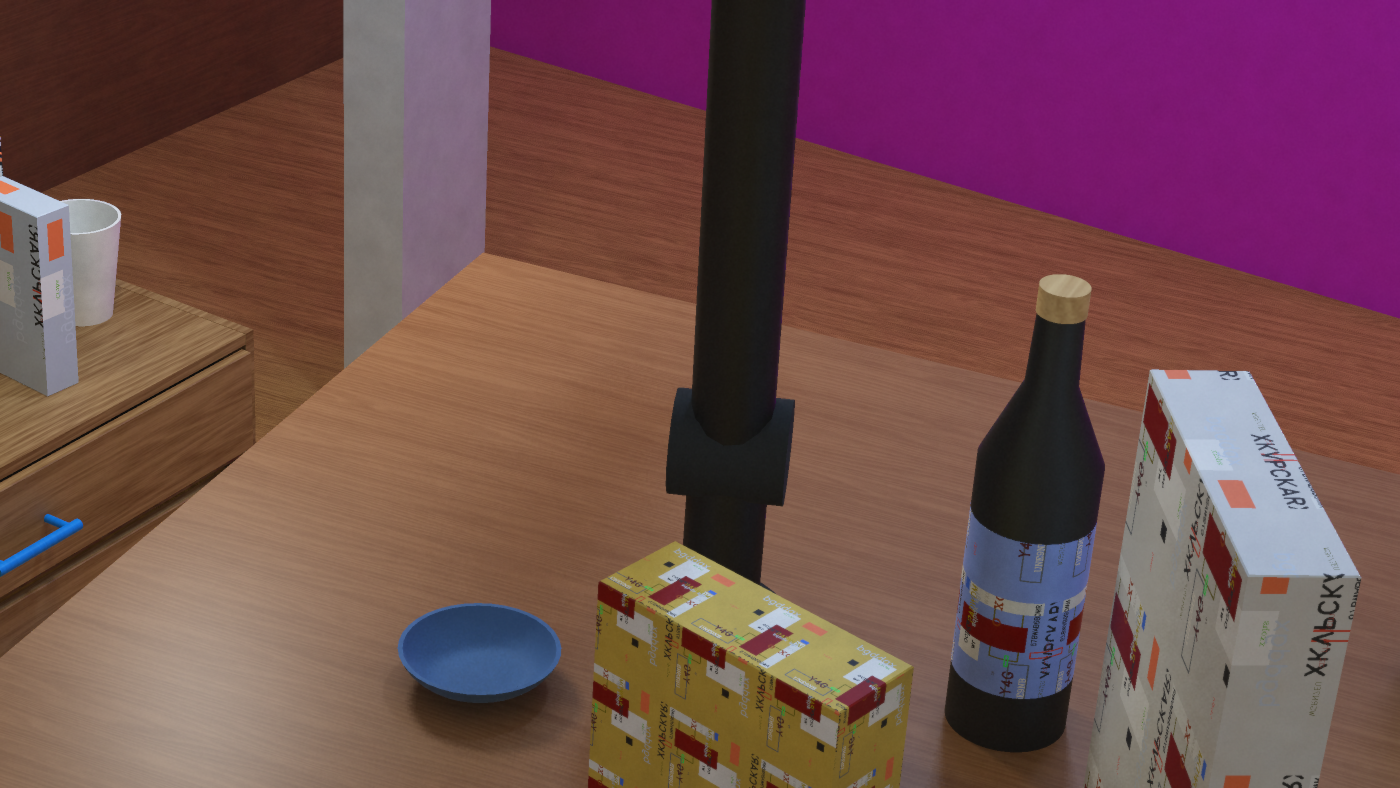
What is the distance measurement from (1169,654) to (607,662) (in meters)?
0.297

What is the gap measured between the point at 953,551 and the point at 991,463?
0.933 feet

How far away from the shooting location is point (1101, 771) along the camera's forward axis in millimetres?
1569

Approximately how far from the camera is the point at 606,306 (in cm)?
215.9

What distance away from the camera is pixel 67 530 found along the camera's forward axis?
8.082ft

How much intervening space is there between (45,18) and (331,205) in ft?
1.774

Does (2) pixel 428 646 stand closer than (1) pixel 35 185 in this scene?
Yes

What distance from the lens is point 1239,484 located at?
1.371 m

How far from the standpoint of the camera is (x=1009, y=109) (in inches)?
179.26

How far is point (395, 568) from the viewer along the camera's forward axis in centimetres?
180.1

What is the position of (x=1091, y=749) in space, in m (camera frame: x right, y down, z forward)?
(0.231, 0.210, 1.594)

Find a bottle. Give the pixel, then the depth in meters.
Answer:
(1029, 543), 1.589 meters

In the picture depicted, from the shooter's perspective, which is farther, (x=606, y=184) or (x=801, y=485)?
(x=606, y=184)

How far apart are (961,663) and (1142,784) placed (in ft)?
0.654

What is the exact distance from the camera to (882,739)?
4.483 feet

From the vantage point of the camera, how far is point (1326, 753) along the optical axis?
1.680 meters

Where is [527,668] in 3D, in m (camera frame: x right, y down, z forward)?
(-0.108, 0.172, 1.699)

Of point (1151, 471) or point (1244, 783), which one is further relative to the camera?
point (1151, 471)
